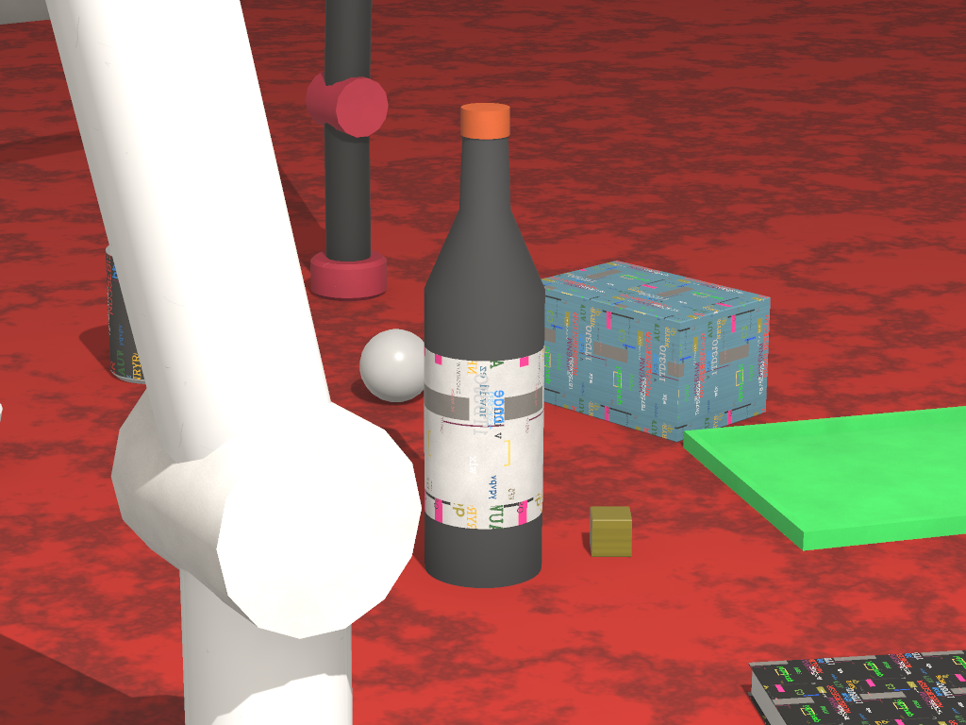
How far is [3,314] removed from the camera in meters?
2.076

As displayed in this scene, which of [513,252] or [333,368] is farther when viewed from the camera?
[333,368]

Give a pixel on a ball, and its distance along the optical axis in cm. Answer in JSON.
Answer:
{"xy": [393, 365], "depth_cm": 179.8}

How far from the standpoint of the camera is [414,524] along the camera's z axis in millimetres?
1024

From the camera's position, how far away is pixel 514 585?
1.461 metres

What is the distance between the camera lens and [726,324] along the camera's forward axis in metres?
1.749

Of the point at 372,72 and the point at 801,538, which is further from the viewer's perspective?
the point at 372,72

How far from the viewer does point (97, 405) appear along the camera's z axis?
5.968 ft

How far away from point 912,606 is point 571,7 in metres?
2.727

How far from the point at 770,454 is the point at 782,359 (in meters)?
0.263

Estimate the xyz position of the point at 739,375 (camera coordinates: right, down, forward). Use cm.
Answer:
(19.8, 1.0, 177.3)

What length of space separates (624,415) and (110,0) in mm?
914

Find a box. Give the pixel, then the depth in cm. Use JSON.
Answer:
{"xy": [655, 349], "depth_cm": 173.4}

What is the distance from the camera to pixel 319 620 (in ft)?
3.308

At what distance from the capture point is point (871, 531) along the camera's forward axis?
5.028 feet

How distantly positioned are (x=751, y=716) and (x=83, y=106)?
0.549 m

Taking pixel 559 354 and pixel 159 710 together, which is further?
pixel 559 354

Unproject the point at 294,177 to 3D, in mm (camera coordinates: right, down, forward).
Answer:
(-217, -214, 2655)

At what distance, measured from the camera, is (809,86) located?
10.710ft
